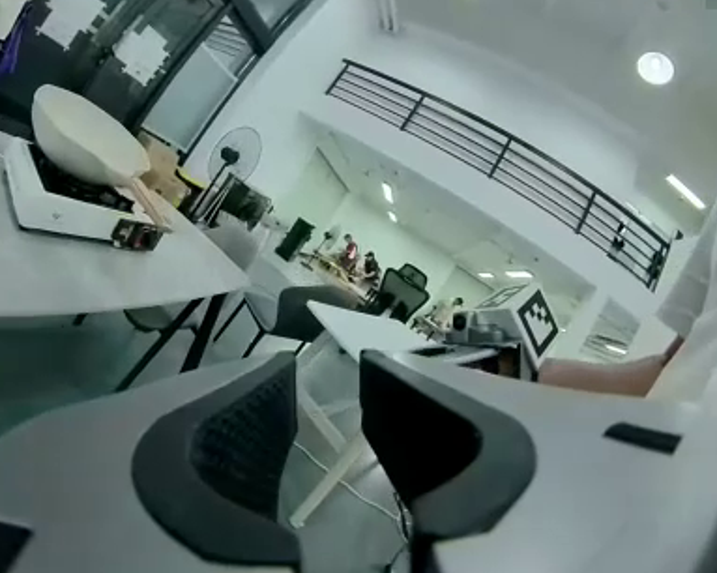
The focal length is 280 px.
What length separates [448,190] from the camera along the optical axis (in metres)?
3.711

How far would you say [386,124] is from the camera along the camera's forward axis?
3824 mm

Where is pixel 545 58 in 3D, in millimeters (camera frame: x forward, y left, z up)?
(3042, -3010, 3267)

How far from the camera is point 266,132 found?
3.767 meters

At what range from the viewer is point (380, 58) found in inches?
152.44

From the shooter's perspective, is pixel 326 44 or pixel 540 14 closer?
pixel 540 14

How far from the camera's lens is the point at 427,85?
3756 millimetres

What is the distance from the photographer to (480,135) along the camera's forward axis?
3.640 meters

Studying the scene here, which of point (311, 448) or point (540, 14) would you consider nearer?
point (311, 448)

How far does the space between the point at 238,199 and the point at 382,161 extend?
2.311 meters

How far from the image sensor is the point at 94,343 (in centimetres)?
100.4

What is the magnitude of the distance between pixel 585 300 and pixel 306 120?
5216 mm

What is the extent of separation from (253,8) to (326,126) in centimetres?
210.1

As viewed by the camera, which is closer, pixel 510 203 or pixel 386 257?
pixel 510 203

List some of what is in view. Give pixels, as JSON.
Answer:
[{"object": "pan", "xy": [92, 135]}]

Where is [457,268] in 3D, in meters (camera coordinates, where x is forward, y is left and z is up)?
(6.565, -2.331, 0.367)

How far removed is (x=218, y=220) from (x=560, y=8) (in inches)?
212.66

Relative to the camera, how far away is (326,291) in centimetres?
142.5
